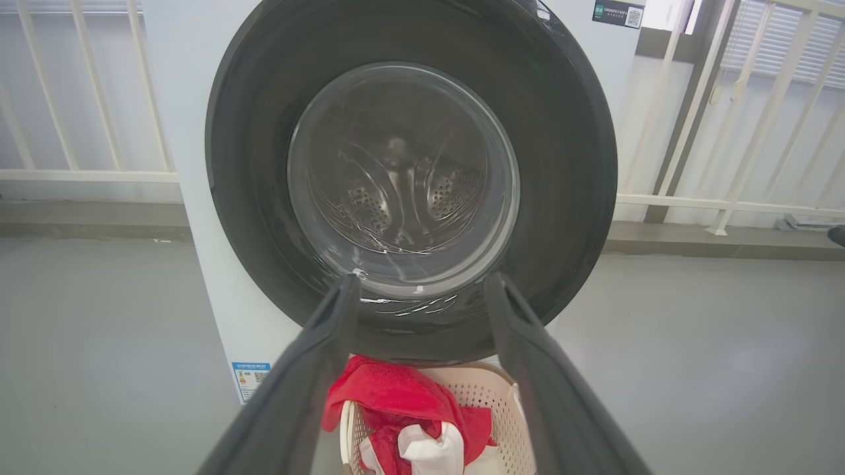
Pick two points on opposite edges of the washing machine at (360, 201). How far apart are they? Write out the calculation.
Real size ≈ 55.2 cm
Edges: (184, 201), (613, 201)
Apparent size = 613 − 184 = 429 px
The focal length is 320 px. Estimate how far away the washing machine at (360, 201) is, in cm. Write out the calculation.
Distance = focal length × real size ÷ apparent size = 320 × 55.2 ÷ 429 = 41.2 cm
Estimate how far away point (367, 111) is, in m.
0.425
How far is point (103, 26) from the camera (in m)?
1.091
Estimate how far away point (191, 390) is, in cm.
68.0
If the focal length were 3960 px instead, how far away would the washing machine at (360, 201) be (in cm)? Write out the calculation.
Distance = focal length × real size ÷ apparent size = 3960 × 55.2 ÷ 429 = 509.5 cm
